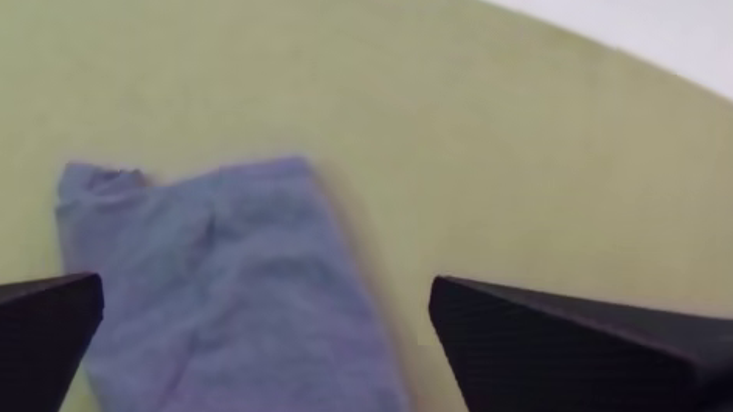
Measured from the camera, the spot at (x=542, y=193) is 27.2 centimeters away.
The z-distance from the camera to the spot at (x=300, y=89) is 29.1 centimeters.
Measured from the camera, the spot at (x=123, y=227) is 23.6 centimeters away.
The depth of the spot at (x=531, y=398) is 7.7 centimeters.
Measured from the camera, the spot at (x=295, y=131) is 28.0 centimeters away.
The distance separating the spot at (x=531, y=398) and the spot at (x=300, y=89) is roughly 24.2 centimeters.
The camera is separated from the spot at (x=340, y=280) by 22.8 centimeters.
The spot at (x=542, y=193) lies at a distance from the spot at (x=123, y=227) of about 21.2 centimeters.
